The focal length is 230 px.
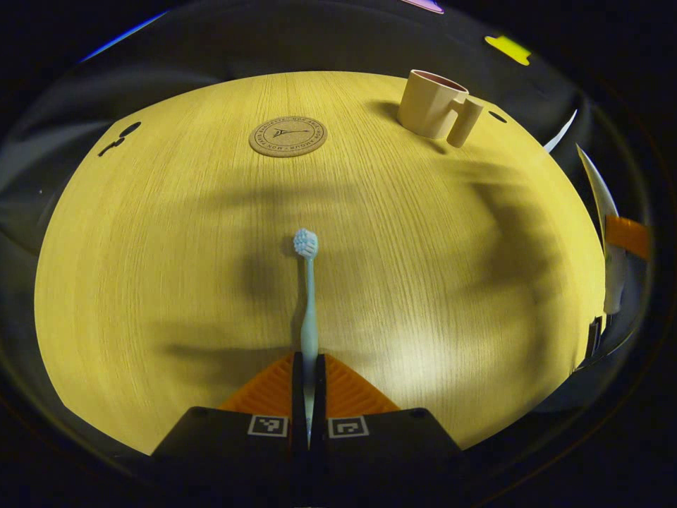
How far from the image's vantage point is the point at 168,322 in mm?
131

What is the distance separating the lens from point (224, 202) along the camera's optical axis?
0.178 m

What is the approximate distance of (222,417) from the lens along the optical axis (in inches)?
2.14

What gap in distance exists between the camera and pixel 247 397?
0.256 ft

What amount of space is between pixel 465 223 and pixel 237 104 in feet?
1.187

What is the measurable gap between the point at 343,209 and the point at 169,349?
19.4 cm

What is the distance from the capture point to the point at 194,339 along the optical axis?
0.130 m

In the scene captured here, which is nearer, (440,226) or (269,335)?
(269,335)

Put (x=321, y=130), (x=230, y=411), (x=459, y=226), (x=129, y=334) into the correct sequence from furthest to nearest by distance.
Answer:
(x=321, y=130)
(x=459, y=226)
(x=129, y=334)
(x=230, y=411)

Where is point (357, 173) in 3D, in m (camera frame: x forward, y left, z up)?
(0.205, -0.020, 0.087)

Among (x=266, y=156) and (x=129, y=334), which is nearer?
(x=129, y=334)

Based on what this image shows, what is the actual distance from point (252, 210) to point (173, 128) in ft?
0.802

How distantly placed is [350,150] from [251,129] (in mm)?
127

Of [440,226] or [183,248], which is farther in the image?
[440,226]

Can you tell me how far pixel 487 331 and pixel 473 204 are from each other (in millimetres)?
146

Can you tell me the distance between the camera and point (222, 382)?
0.121 m

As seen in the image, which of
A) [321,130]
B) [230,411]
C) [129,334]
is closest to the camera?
[230,411]

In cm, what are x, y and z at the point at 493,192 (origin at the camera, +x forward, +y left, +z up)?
(22.5, -19.8, 8.7)

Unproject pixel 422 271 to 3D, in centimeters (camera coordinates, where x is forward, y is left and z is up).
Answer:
(17.2, -6.8, -1.6)

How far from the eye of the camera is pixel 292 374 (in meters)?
0.106

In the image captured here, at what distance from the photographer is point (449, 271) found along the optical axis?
0.175 metres

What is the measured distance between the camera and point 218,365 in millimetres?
126

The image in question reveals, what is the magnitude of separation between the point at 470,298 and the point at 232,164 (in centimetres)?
26.9
